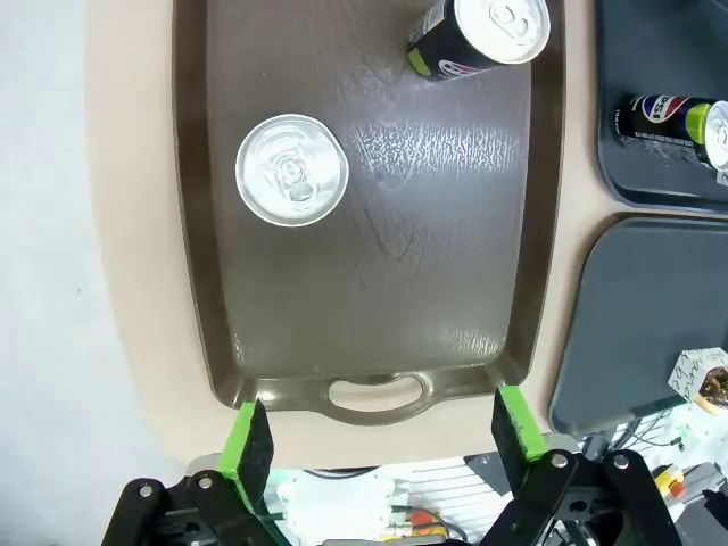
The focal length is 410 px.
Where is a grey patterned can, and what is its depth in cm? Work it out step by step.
Location: (292, 170)
Edges: (236, 170), (348, 170)
Size in pixels = 348 - 236 = 112 px
Actual size ~ 5.2 cm
Depth = focal length * actual size / size in pixels = 410 * 5.2 / 112 = 19.0 cm
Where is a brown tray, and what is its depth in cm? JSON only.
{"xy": [375, 286], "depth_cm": 33.5}
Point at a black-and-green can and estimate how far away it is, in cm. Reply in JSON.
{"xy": [484, 34], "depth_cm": 16.4}
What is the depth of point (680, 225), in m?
0.350
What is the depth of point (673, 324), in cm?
39.9
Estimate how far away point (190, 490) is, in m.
0.091
